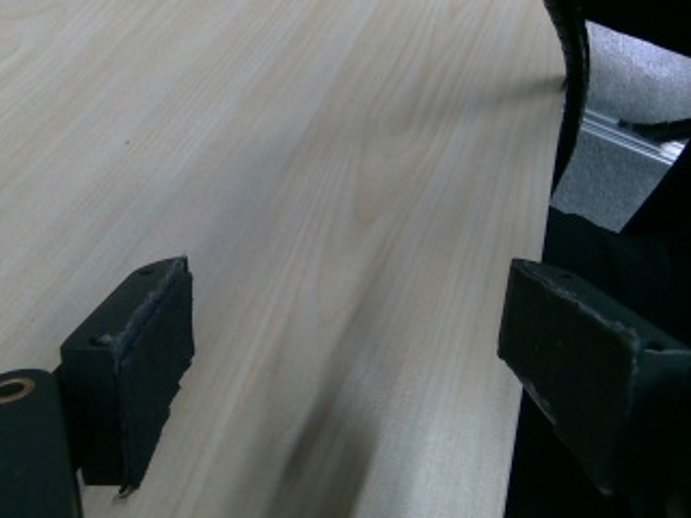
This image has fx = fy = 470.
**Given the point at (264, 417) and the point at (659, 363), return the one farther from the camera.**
The point at (264, 417).

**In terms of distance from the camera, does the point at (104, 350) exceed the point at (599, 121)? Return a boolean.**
False

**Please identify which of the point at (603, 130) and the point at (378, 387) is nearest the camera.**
The point at (378, 387).

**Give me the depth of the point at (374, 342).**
Roughly 15.4 centimetres.

